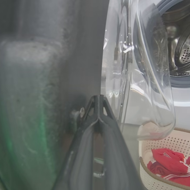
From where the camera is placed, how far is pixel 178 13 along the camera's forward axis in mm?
654

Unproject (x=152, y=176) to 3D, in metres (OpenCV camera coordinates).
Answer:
(0.176, 0.250, 0.388)

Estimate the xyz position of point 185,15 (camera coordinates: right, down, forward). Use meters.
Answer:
(0.491, -0.431, 0.652)

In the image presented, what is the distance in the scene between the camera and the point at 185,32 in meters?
0.695

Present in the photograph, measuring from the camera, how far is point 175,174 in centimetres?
45.4

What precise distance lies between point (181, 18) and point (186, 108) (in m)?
0.507

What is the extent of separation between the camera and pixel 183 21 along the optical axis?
67.2 cm

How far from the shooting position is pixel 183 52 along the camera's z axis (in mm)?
751

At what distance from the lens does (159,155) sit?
53.1 cm

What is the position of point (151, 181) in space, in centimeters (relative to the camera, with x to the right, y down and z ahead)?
(17.9, 27.3, 40.3)

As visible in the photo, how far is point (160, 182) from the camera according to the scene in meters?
0.383

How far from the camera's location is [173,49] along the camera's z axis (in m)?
0.762

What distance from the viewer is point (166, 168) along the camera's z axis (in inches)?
18.99
